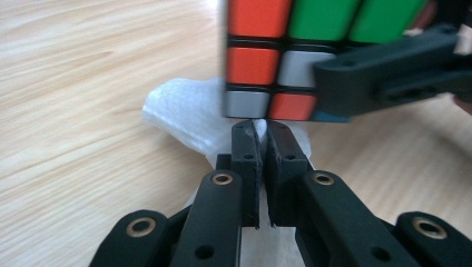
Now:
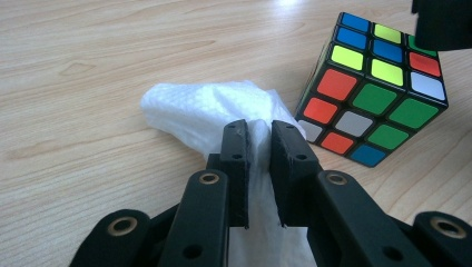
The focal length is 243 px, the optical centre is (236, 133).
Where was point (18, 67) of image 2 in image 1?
out of view
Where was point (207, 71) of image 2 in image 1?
[102, 87]
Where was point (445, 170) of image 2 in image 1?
[354, 148]
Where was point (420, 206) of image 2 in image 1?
hidden
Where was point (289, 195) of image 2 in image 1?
on the gripper
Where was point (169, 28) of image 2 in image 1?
[57, 44]
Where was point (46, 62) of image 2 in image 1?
out of view
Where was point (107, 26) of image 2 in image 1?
out of view
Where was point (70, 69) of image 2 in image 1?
out of view
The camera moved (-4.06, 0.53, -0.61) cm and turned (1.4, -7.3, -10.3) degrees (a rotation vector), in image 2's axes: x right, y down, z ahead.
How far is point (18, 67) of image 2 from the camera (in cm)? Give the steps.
Match in image 1: out of view, so can't triangulate
Estimated depth ~ 15.5 cm
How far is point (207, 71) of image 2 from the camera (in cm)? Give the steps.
Match in image 1: (102, 87)
Lens distortion: small
Without the rotation = (102, 87) rotated by (-1.4, 7.3, 10.3) degrees = (149, 76)
Disparity in x = 149 - 207 = -58 px
Pixels from centre = 149 - 236 = -87 px
Depth = (focal length * move right - pixels from centre * move ahead) / disparity = (243 * (-4.06) - (-87) * (-0.61)) / (-58) = (-986.58 - 53.07) / (-58) = -1039.65 / (-58) = 17.9 cm
